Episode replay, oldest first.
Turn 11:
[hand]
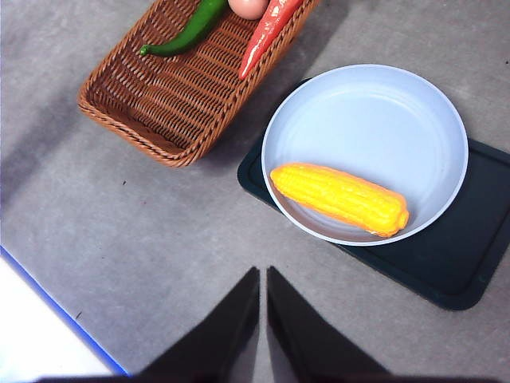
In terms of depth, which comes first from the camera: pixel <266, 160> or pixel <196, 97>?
Pixel <266, 160>.
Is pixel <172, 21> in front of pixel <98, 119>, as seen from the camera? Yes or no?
No.
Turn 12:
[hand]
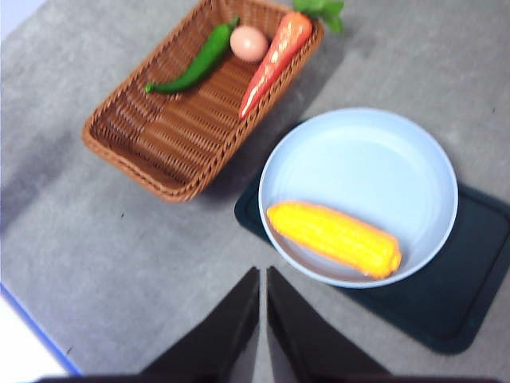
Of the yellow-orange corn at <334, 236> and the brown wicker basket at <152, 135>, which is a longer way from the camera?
The brown wicker basket.
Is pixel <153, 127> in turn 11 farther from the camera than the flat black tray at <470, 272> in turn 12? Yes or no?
Yes.
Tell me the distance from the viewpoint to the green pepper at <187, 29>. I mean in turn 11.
47.2 cm.
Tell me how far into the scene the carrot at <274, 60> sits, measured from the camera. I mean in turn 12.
43.2 cm.
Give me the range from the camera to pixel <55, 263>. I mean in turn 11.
42.4 cm.
